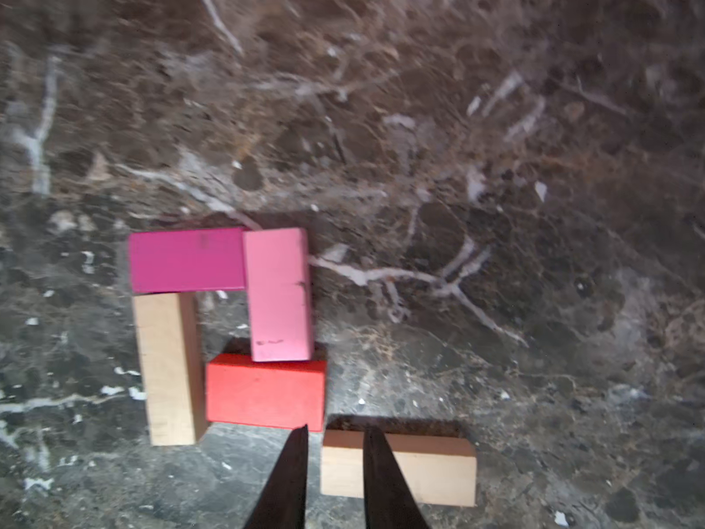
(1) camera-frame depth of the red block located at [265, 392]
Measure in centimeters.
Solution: Looks like 14.5 cm.
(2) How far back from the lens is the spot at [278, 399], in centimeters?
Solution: 14.5 cm, roughly.
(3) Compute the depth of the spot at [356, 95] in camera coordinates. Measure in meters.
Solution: Approximately 0.150 m.
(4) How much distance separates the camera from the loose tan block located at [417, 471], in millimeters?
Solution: 145 mm, roughly.
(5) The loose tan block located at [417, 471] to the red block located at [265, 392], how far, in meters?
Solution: I'd say 0.083 m.
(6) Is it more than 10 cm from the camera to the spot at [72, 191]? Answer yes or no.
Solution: yes
